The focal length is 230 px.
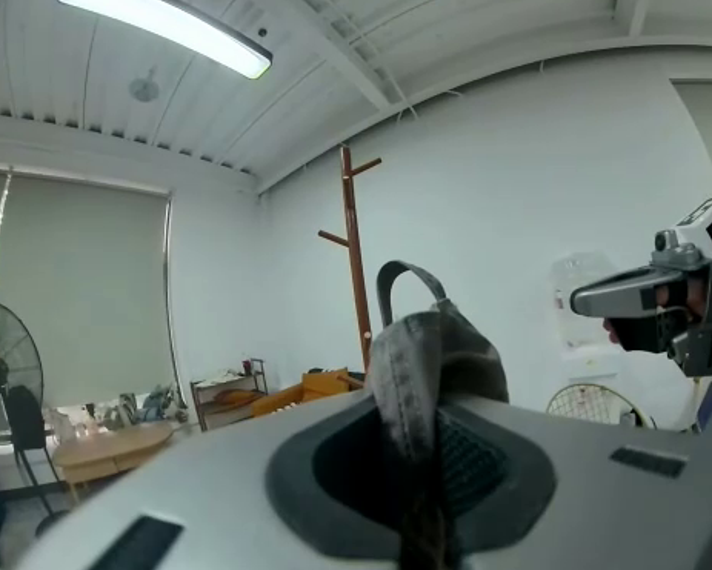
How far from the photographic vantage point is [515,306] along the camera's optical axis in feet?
3.827

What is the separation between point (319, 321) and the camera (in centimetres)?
218.3

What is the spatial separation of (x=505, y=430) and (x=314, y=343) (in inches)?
89.20

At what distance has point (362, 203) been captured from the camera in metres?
1.884

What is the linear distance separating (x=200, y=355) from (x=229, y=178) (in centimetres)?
188.7

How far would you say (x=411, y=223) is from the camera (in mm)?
1606

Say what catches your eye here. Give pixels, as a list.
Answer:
- cap [432,341]

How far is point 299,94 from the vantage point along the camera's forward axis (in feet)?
5.021

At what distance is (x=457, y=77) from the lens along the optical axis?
118.0 centimetres

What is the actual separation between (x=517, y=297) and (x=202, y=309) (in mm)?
2672

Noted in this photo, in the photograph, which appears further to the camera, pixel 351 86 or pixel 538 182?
pixel 351 86

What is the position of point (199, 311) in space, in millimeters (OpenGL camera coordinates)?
(-1545, -259, -2137)

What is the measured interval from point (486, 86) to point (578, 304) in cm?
198.6

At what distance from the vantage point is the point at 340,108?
1723 millimetres

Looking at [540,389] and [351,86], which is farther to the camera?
[351,86]

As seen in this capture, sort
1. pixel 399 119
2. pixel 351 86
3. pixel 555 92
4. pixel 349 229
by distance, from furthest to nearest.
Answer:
pixel 399 119, pixel 351 86, pixel 555 92, pixel 349 229

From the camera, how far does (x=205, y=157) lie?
2119 millimetres

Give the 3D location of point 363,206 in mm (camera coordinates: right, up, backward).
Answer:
(52, 653, -1876)
